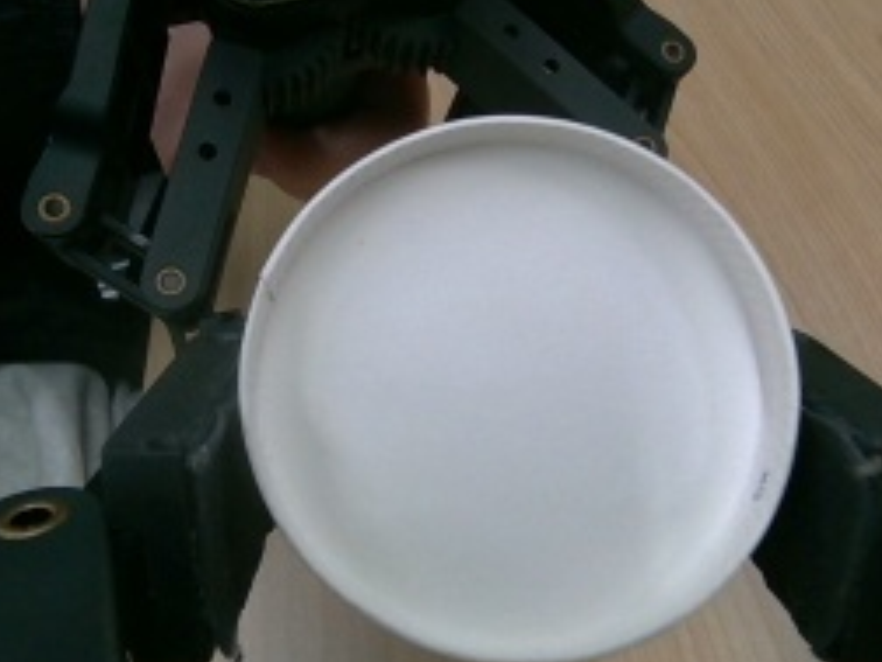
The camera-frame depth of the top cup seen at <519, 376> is 8 centimetres.
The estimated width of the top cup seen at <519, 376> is 5 centimetres.
